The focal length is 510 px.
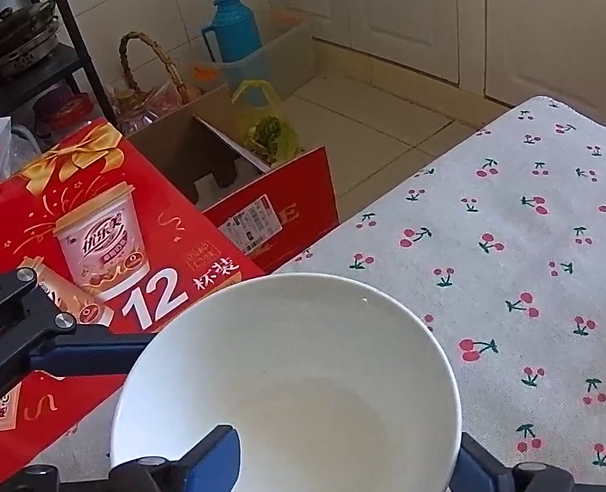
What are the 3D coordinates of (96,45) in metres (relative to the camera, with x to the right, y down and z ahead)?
(-0.601, -0.597, 1.354)

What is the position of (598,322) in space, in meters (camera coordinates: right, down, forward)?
(0.139, 0.033, 0.216)

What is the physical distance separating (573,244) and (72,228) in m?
0.354

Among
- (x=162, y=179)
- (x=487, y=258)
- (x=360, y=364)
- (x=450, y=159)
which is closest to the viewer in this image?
(x=360, y=364)

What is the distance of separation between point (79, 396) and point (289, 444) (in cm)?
17.3

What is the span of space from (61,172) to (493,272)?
0.387 meters

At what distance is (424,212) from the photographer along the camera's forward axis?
284 mm

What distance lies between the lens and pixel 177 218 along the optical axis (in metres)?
0.363

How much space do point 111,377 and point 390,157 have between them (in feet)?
3.490

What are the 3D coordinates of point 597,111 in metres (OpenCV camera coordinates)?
(0.605, -0.303, 0.943)

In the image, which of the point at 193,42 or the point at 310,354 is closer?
the point at 310,354

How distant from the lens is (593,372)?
199 millimetres

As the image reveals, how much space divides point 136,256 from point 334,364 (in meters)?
0.223

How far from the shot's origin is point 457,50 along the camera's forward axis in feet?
3.847

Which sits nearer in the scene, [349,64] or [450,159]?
[450,159]

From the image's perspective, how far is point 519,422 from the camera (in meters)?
0.190

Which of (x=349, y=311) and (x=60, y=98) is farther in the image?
(x=60, y=98)

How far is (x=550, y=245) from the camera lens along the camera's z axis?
0.253m

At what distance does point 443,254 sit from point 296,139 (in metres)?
1.049

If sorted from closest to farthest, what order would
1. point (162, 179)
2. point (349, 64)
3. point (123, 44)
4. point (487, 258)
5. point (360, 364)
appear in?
point (360, 364)
point (487, 258)
point (162, 179)
point (123, 44)
point (349, 64)

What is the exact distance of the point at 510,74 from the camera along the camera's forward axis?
3.567ft

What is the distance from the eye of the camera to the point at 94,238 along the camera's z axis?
1.214ft

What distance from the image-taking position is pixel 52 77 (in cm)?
104.2
